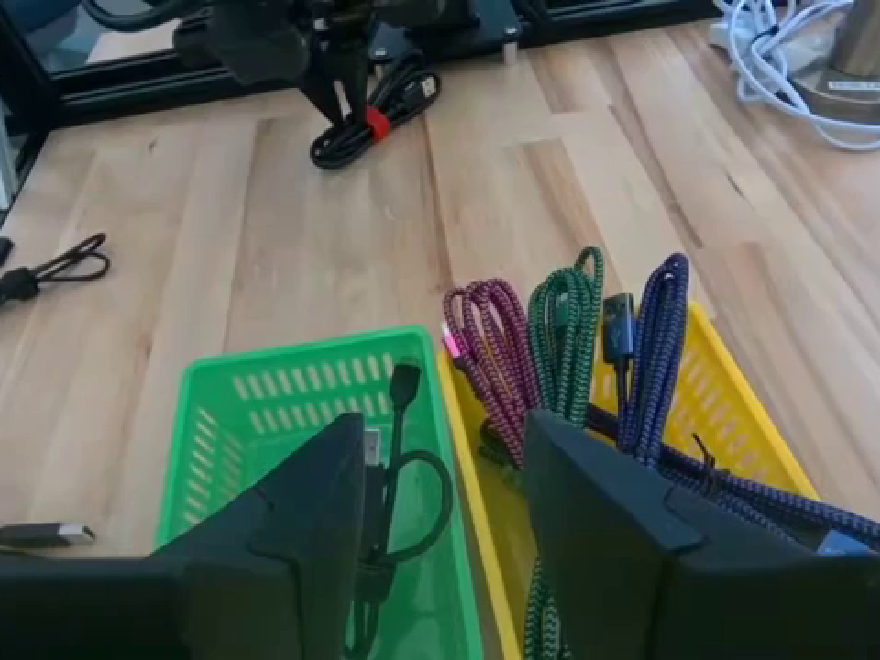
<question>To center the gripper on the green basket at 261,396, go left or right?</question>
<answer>left</answer>
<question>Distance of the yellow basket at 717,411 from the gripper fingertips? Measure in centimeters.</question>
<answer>17.1 cm</answer>
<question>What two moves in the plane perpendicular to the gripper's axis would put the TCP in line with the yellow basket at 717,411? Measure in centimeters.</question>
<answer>right: 11.7 cm; down: 5.4 cm</answer>
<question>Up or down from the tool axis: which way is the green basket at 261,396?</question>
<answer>down</answer>
